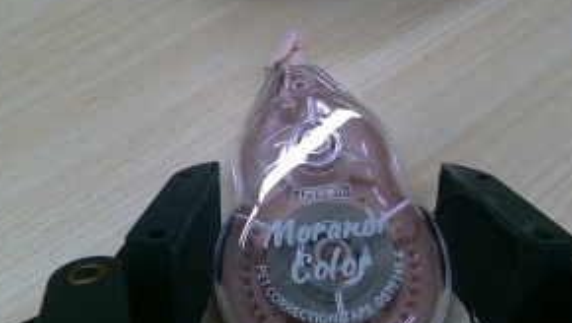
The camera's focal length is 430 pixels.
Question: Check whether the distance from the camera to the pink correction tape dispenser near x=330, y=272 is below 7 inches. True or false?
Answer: True

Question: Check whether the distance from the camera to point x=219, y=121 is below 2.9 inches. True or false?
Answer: False

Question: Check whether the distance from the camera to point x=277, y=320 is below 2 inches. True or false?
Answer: False

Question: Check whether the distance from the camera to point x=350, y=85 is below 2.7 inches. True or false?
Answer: False

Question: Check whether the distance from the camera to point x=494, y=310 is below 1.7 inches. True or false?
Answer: False

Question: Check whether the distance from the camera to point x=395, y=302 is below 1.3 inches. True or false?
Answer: False

